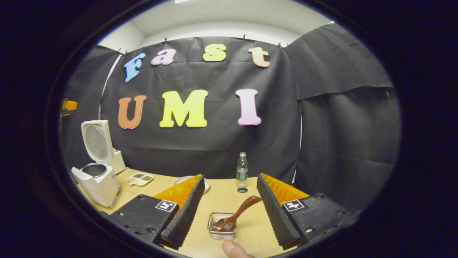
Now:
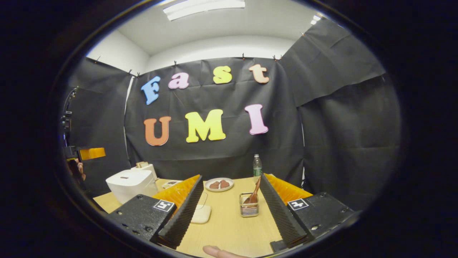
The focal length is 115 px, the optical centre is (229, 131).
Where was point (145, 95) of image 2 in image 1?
[126, 72]
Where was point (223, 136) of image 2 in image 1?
[204, 123]
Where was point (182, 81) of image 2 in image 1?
[167, 57]
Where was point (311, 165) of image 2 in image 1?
[305, 170]
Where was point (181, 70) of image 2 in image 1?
[169, 47]
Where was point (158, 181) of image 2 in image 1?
[124, 172]
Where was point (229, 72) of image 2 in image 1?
[223, 50]
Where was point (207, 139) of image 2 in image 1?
[184, 126]
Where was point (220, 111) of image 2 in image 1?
[205, 93]
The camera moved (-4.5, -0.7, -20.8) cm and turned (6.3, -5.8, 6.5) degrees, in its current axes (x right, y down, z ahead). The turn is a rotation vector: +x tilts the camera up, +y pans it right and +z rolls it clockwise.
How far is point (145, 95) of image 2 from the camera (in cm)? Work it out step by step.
Same point in image 1: (126, 72)
Lens distortion: too large to triangulate
Depth: about 95.5 cm
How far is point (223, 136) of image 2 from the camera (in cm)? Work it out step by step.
Same point in image 1: (204, 123)
Lens distortion: small
Without the rotation = (204, 123) rotated by (-6.3, 5.8, -6.5) degrees = (216, 138)
Shift in x = 216 - 223 = -7 px, too small to triangulate
Depth: about 100.9 cm
